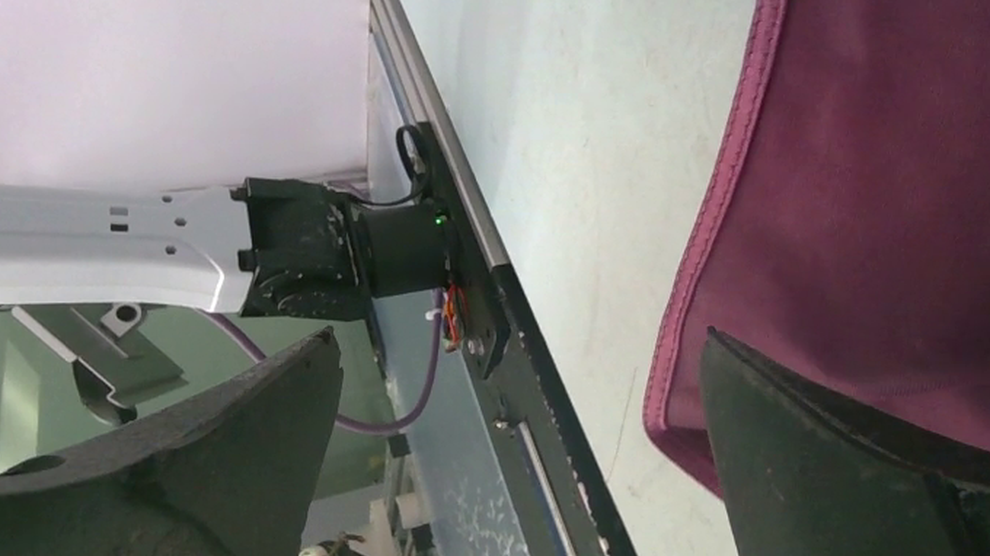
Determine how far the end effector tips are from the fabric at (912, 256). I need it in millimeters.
approx. 88mm
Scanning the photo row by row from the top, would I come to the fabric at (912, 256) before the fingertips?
yes
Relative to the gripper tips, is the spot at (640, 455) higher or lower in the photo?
lower
